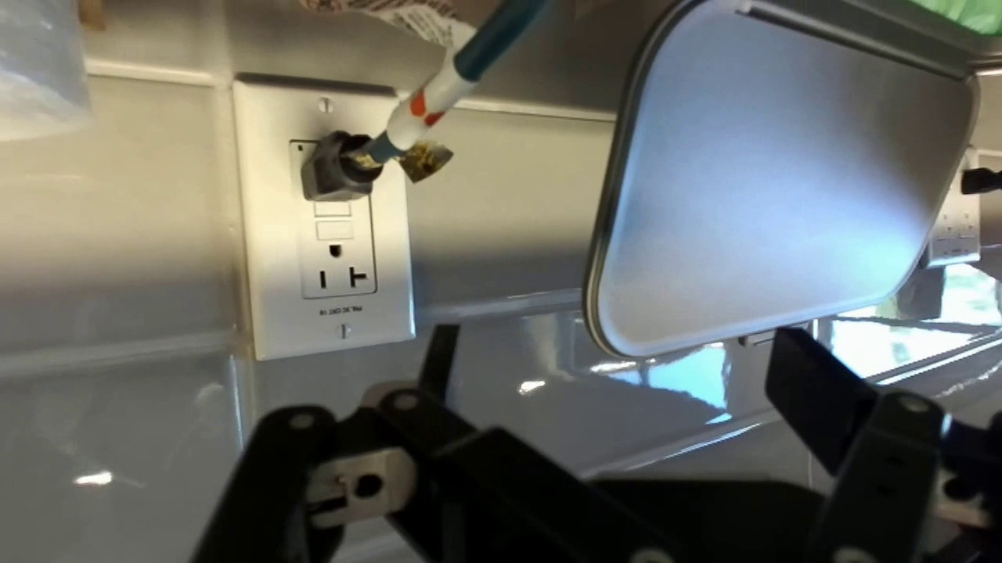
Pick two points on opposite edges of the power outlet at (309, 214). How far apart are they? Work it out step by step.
True size ~ 6.9 cm
Opposite edges: (243, 220), (406, 207)
Apparent size = sqrt((406 - 243)**2 + (220 - 207)**2) = 164 px
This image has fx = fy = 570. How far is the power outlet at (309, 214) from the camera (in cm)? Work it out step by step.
Distance from the camera = focal length * true size / apparent size = 570 * 6.9 / 164 = 24.0 cm
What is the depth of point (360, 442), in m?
0.11
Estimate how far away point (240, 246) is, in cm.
23.1
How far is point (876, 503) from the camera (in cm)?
8.0
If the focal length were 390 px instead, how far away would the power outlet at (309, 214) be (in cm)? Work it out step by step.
Distance from the camera = focal length * true size / apparent size = 390 * 6.9 / 164 = 16.4 cm
